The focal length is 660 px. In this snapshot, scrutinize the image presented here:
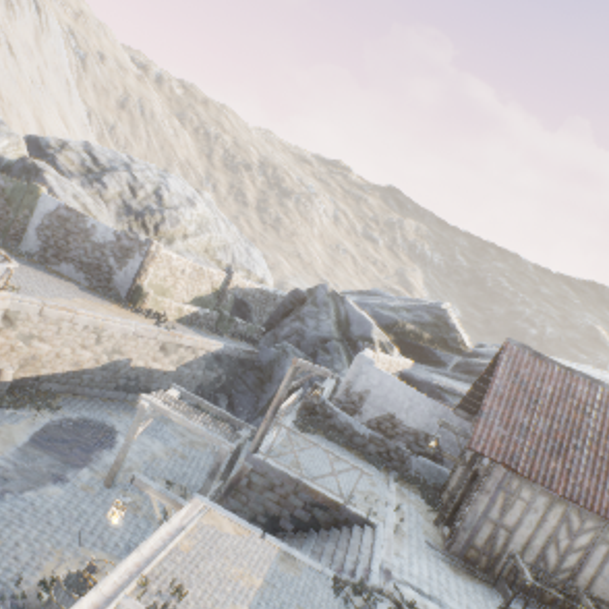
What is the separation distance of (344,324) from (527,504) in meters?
18.6

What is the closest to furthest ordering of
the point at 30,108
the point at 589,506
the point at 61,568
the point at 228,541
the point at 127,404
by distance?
the point at 228,541
the point at 61,568
the point at 589,506
the point at 127,404
the point at 30,108

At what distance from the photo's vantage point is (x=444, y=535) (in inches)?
764

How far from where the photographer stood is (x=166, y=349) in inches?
1133

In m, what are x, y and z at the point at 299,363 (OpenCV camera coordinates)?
(-0.23, 1.69, 18.26)

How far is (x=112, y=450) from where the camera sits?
22.3 metres

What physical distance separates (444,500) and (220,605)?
44.2 ft

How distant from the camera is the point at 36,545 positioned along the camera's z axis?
14.9m

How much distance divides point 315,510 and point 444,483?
713 cm

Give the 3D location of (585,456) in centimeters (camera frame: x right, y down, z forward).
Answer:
(751, 422, 1860)

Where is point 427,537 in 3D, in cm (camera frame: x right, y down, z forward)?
(341, 669, 1887)

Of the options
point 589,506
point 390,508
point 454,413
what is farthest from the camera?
point 454,413

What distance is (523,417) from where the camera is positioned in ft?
62.4

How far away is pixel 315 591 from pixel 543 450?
8687 mm

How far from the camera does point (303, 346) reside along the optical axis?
34.0 m

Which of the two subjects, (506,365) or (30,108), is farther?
(30,108)

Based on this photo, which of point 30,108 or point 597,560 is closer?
point 597,560

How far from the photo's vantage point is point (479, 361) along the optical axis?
39.3 m

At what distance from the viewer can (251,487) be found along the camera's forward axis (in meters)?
18.5

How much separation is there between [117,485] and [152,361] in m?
9.10

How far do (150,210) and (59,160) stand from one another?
19.2ft

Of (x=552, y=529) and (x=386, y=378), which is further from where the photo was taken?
(x=386, y=378)

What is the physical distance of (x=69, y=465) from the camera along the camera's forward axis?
1966 cm
